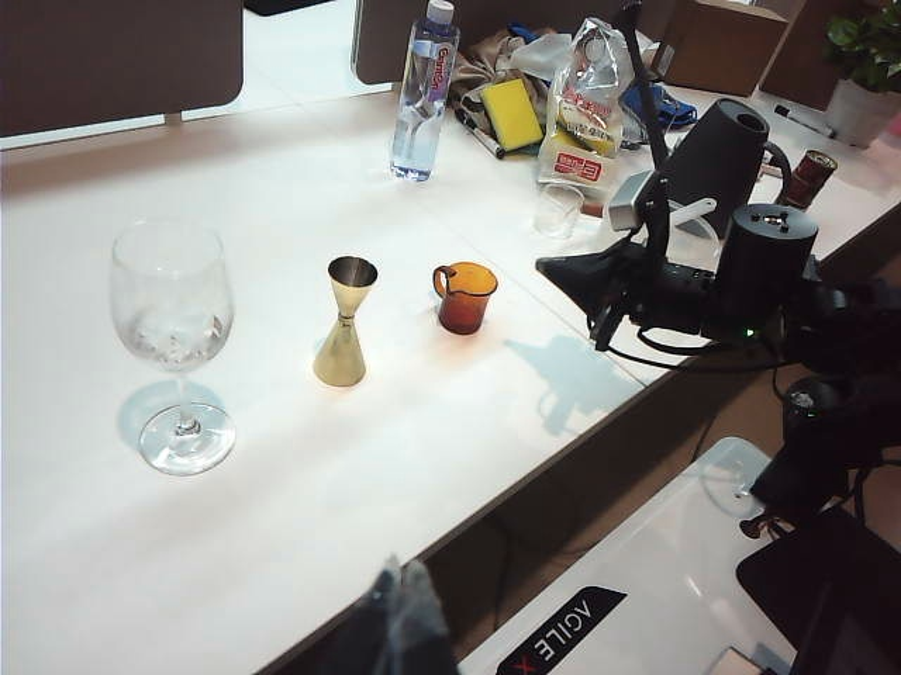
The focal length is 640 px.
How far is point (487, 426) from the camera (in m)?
0.63
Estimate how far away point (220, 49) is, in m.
0.86
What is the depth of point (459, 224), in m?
0.88
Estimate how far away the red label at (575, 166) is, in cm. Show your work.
Real size ≈ 6.8 cm
Edge pixels: (557, 161), (600, 173)
Size in the image = √((600 − 557)² + (173 − 161)²) = 45 px
Depth = focal length × real size ÷ size in the image = 640 × 6.8 ÷ 45 = 96.7 cm
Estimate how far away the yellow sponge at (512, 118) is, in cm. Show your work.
Real size ≈ 10.4 cm
Edge pixels: (499, 83), (523, 145)
Size in the image = √((523 − 499)² + (145 − 83)²) = 66 px
Depth = focal length × real size ÷ size in the image = 640 × 10.4 ÷ 66 = 100.8 cm
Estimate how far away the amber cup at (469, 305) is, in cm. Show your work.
Real size ≈ 8.0 cm
Edge pixels: (461, 261), (474, 332)
Size in the image = √((474 − 461)² + (332 − 261)²) = 72 px
Depth = focal length × real size ÷ size in the image = 640 × 8.0 ÷ 72 = 71.1 cm
